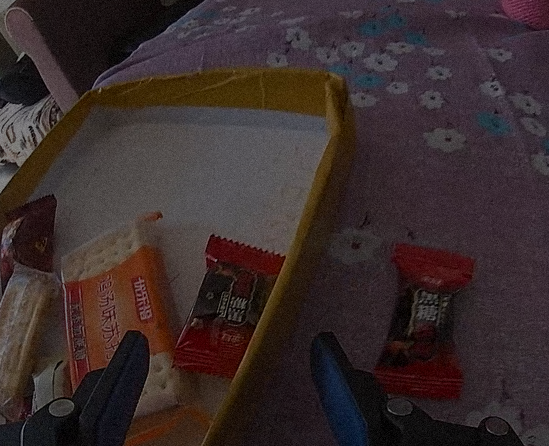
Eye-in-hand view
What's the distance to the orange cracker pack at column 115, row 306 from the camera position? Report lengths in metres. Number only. 0.152
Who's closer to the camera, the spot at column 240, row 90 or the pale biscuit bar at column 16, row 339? pale biscuit bar at column 16, row 339
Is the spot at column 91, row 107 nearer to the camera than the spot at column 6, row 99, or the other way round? spot at column 91, row 107
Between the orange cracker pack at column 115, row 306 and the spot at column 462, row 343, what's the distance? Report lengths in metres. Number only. 0.159
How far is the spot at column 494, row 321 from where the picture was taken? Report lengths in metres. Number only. 0.133
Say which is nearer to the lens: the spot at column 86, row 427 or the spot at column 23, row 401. spot at column 86, row 427
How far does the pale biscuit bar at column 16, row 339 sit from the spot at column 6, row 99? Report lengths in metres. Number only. 1.957
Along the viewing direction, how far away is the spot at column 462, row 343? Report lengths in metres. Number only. 0.131
